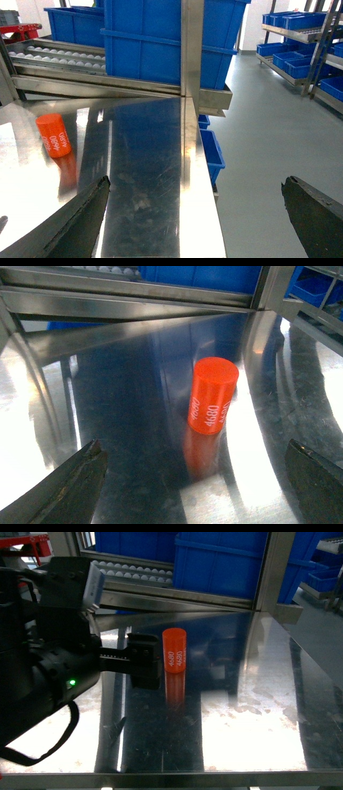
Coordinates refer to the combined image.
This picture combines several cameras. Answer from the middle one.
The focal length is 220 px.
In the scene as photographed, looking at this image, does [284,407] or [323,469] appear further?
[284,407]

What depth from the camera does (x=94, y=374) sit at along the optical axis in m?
0.368

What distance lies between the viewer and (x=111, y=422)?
11.27 inches

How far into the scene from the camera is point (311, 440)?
272 mm

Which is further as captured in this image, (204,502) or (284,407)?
(284,407)

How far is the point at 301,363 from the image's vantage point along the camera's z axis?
0.421 m

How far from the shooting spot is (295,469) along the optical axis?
0.295ft

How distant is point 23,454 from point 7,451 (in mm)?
19

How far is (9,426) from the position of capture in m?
0.274

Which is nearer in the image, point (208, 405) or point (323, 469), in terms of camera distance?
point (323, 469)

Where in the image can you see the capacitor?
(213, 395)

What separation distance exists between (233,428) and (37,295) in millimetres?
452

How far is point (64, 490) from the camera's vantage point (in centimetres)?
6.9

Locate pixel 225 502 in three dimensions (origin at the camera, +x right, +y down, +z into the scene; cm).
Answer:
(5.4, 10.7, 21.0)

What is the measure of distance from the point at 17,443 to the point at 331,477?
11.92 inches

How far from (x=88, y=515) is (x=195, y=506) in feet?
0.485

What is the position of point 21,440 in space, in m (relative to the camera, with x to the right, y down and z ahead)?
(-0.179, 0.055, 0.259)

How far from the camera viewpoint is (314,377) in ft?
1.256
